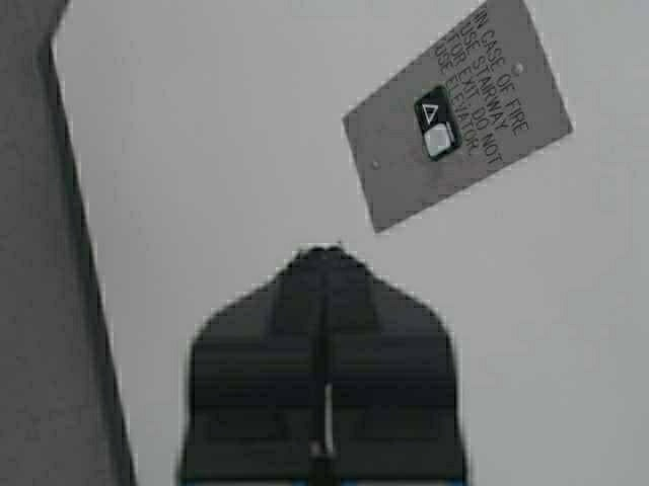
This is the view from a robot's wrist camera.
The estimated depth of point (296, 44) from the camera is 546 mm.
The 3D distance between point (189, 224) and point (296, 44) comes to 277 mm.
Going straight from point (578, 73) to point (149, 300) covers 635 mm.
